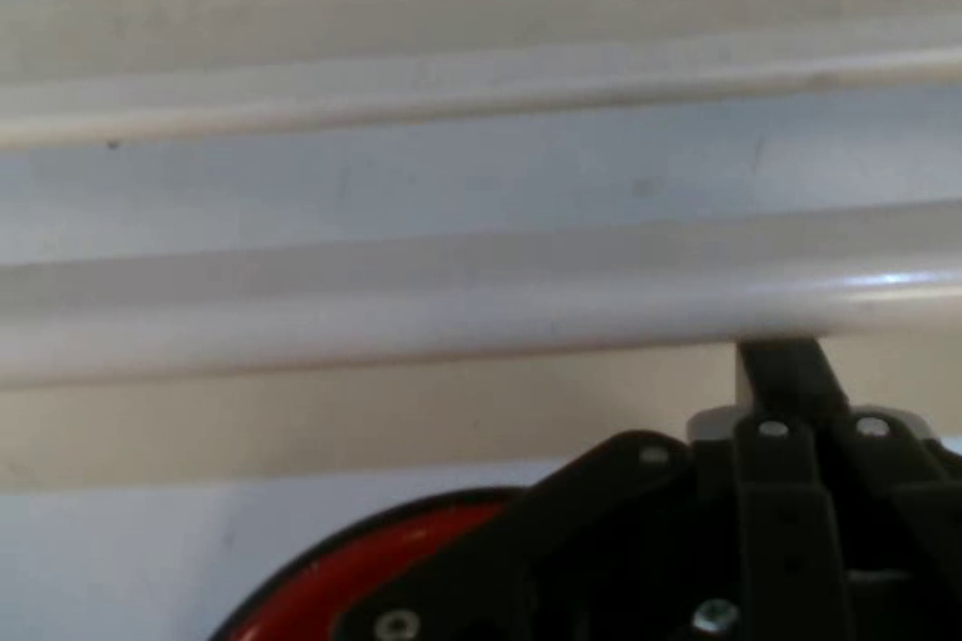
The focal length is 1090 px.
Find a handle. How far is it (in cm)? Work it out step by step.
Position in the image: (545, 285)
Endpoints: (576, 230), (584, 348)
Size in pixels = √((584 - 576)² + (348 - 230)²) = 118 px
True size ≈ 2.0 cm
Depth = focal length · true size / size in pixels = 1090 · 2.0 / 118 = 18.5 cm
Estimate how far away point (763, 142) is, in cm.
31.3
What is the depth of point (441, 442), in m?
0.303
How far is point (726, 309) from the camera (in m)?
0.173
